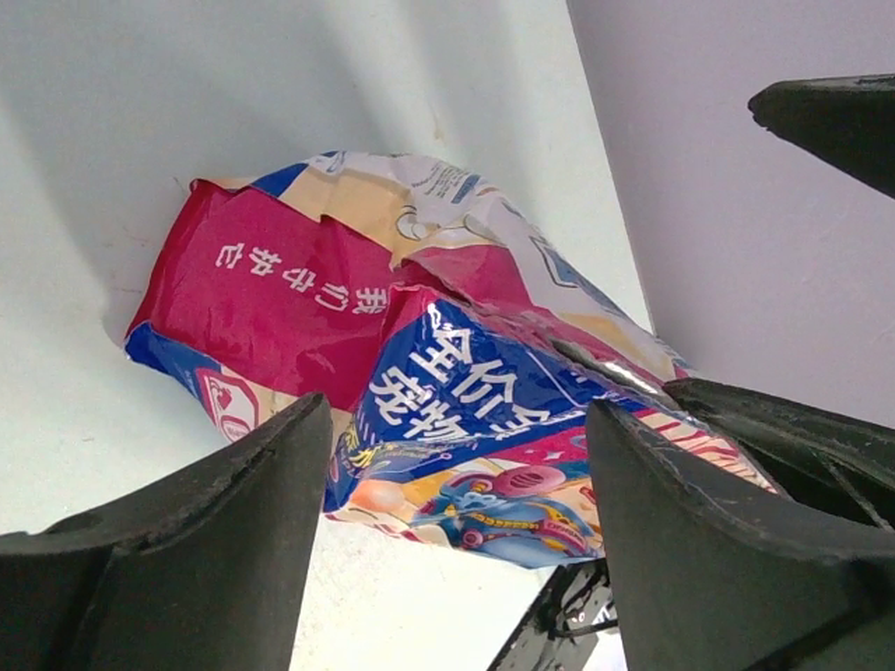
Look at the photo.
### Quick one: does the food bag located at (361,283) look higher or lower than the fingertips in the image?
higher

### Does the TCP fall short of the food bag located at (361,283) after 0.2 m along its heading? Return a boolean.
false

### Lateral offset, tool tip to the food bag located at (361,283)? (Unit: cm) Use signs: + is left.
+4.5

